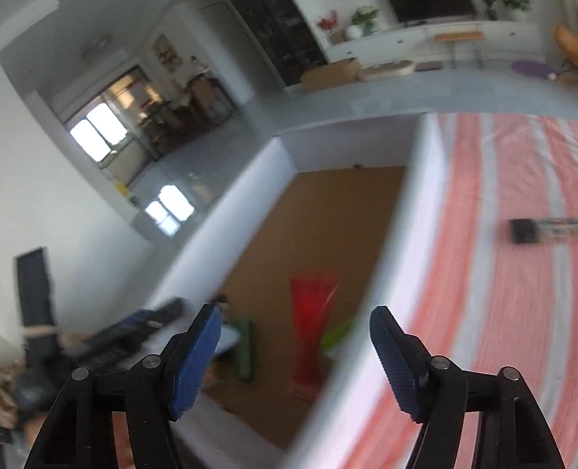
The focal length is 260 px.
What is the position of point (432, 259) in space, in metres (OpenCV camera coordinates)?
(0.183, 0.031, 0.301)

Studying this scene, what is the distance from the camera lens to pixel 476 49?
62.14 inches

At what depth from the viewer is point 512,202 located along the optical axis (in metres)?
0.276

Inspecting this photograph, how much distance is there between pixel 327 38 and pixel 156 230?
2.953 m

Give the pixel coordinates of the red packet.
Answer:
(311,325)

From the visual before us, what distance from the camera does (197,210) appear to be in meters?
2.260

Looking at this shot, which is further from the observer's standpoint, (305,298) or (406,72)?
(406,72)

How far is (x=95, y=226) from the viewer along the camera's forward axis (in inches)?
57.06

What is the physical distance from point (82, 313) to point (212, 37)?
405.9 cm

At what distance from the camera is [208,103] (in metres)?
3.568

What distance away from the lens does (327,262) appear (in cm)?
37.9

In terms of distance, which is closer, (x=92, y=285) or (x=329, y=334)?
(x=329, y=334)

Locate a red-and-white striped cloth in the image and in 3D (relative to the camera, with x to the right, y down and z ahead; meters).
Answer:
[510,299], at (0.248, 0.072, 0.211)

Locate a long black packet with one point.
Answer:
(570, 229)

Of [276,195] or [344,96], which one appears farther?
[344,96]

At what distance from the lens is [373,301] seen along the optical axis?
0.206 metres

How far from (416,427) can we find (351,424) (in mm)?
73

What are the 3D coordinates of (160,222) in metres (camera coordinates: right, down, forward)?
(-1.324, -0.131, 2.492)

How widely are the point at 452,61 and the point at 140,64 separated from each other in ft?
16.874

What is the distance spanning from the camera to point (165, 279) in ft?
1.212
